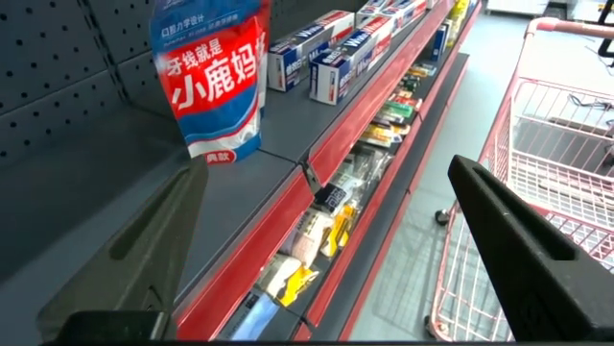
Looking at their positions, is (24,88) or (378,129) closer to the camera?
(24,88)

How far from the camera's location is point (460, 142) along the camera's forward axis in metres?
1.87

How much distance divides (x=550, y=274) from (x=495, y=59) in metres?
3.01

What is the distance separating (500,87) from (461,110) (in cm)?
45.6

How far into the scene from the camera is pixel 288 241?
71.8 centimetres

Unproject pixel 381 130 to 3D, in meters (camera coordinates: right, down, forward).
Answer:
(0.252, -0.163, 1.061)

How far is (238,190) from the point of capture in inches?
12.78

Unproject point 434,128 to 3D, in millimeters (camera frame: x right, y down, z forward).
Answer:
(660, -261, 1627)

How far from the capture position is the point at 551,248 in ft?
0.28

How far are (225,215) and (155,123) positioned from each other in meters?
0.20

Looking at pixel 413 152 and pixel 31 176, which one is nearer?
pixel 31 176

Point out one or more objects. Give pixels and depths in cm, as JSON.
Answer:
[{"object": "blue-and-red stand-up pouch", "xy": [216, 82], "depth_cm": 29.4}, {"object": "dark grey shelf", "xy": [114, 173], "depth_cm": 35.7}]

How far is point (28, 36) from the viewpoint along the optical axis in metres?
0.35

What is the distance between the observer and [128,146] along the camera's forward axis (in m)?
0.39

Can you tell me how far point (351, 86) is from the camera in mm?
467

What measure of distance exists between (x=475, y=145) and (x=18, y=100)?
2.01m

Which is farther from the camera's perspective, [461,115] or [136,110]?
[461,115]

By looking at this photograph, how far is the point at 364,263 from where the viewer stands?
45.02 inches
